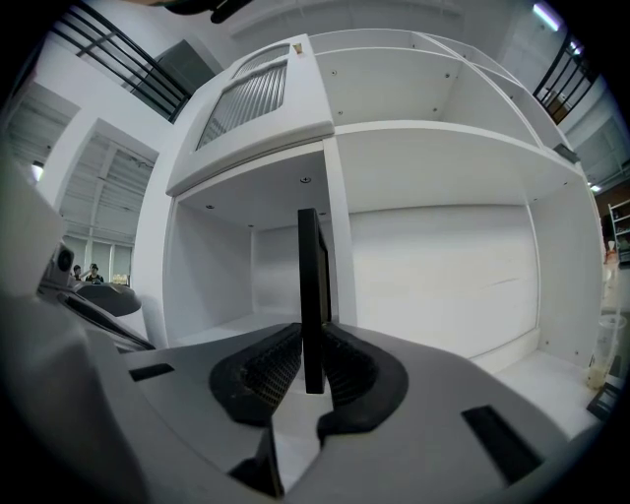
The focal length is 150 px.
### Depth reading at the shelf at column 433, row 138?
12 centimeters

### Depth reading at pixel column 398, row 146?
15 centimeters

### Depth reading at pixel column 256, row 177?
18 centimeters

